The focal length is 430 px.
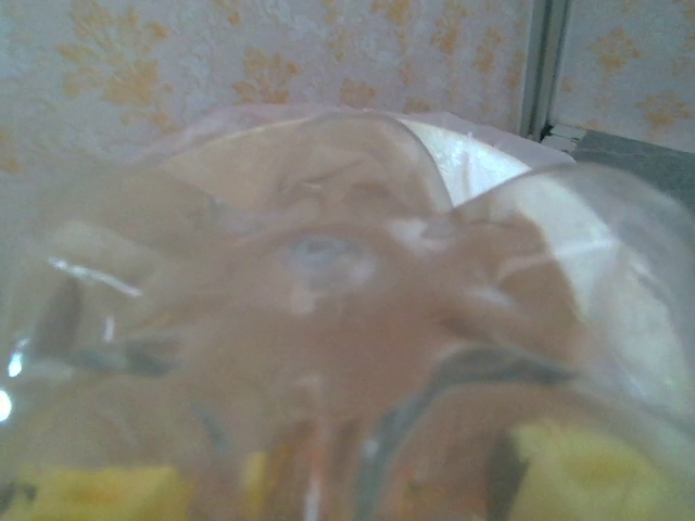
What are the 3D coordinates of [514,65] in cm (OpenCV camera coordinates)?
(21.6, -24.6, 53.2)

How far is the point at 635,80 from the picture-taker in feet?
1.691

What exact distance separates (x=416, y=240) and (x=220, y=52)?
0.521 feet

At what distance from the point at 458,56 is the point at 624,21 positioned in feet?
0.716

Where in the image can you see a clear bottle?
(326, 282)

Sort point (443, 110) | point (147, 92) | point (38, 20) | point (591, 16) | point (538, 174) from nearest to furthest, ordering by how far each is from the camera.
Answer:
point (538, 174) < point (38, 20) < point (147, 92) < point (443, 110) < point (591, 16)

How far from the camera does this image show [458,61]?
437 mm

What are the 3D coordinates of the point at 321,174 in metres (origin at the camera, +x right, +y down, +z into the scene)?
(-0.010, -0.045, 0.221)

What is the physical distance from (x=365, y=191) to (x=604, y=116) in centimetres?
51.1

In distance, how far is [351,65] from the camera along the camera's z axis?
0.330 metres

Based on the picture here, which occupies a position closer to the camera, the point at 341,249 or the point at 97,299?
the point at 97,299

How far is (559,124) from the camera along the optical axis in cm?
61.2

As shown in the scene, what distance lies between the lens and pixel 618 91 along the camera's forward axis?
0.536 meters

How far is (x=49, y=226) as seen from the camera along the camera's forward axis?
0.210 m

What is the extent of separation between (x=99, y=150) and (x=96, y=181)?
17 mm

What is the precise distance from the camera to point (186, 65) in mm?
238

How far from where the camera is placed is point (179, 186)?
21.4 cm

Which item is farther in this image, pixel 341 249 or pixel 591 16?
pixel 591 16
